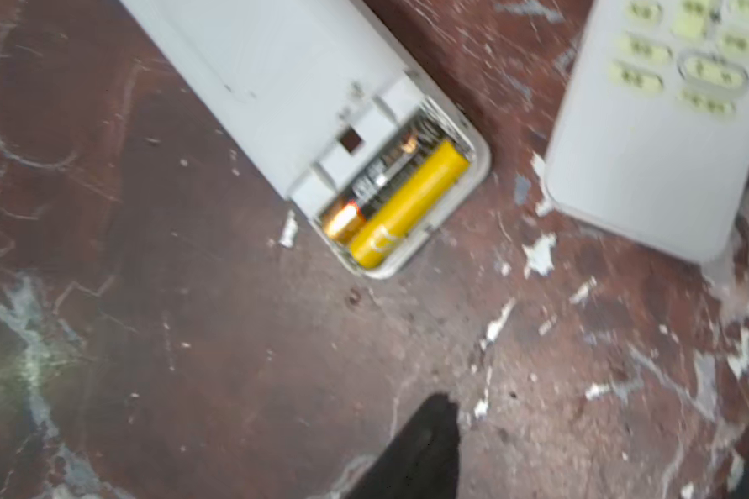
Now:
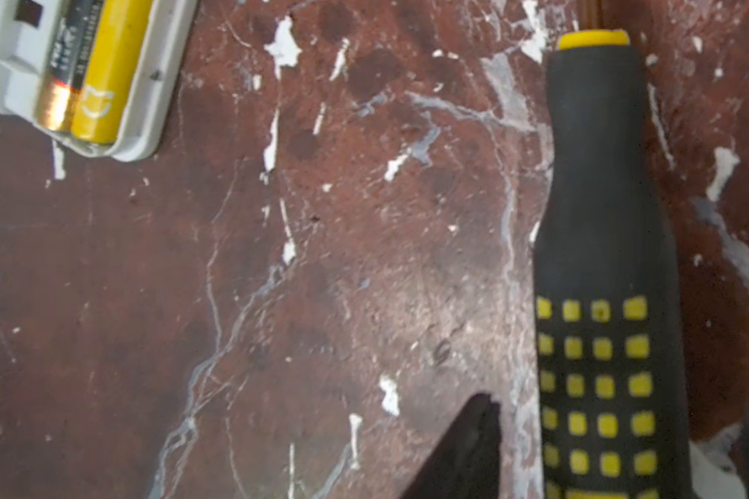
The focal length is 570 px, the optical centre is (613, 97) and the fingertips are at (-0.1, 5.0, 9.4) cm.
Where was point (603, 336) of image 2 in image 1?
out of view
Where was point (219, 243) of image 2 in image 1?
[420, 372]
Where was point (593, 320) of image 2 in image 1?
out of view
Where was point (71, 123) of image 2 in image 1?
[348, 239]
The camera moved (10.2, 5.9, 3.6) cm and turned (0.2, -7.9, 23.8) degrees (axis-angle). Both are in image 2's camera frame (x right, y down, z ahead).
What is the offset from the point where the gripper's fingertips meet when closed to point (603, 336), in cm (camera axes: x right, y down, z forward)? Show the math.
In image 1: out of view, so can't triangulate
Depth by eye ≈ 9.2 cm
Right of the camera ≈ -0.2 cm
Down from the camera ≈ 3.6 cm
From the fingertips = (right, down, depth) − fingertips = (-0.2, 3.6, 9.2) − (-0.1, 5.0, 9.4) = (-0.1, -1.4, -0.2) cm
Would the fingertips close on that exact spot? maybe
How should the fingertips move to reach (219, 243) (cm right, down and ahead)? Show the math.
In image 1: (420, 372)
Lens distortion: small
With the camera's turn undone = (420, 372) rotated by (-0.2, 7.9, -23.8) degrees = (625, 406)
Disparity in x = 625 − 219 = 406 px
Pixels from centre = 625 − 613 = 12 px
Depth = (focal length × move right − pixels from centre × move ahead) ÷ disparity = (570 × 10.2 − 12 × 3.6) ÷ 406 = (5814 − 43.2) ÷ 406 = 5770.8 ÷ 406 = 14.2 cm
Right of the camera ≈ -9.8 cm
Down from the camera ≈ 3.4 cm
From the fingertips = (right, down, depth) − fingertips = (-9.8, 3.4, 14.2) − (-0.1, 5.0, 9.4) = (-9.7, -1.6, 4.8) cm
Would the fingertips close on that exact spot? no
